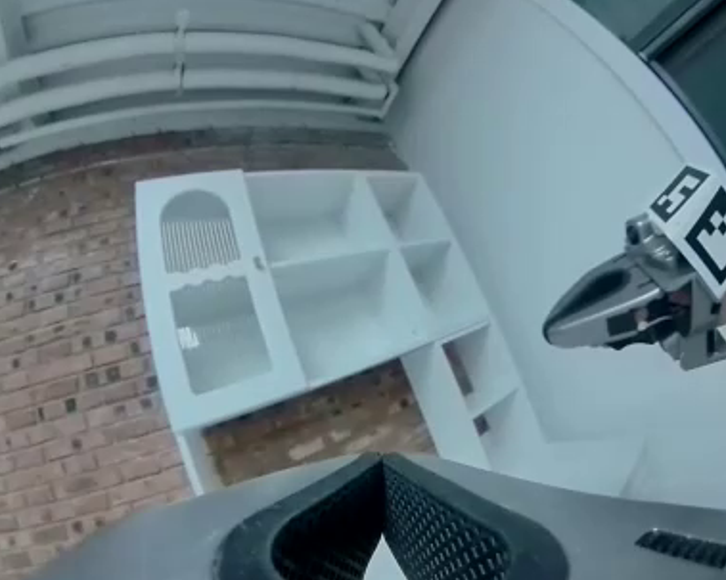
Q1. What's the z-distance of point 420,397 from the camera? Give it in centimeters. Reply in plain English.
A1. From the lens, point 420,397 is about 96.3 centimeters away.

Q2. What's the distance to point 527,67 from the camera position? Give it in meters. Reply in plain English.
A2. Point 527,67 is at a depth of 0.904 meters.

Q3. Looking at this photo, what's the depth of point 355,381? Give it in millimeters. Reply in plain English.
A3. Seen from the camera, point 355,381 lies at a depth of 1008 millimeters.

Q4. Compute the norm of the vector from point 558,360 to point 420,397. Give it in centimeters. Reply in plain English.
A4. Point 558,360 and point 420,397 sit about 58.1 centimeters from each other.

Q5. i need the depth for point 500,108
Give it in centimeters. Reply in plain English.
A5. The z-distance from the camera to point 500,108 is 105.2 centimeters.

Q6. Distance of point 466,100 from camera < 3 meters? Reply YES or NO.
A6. YES

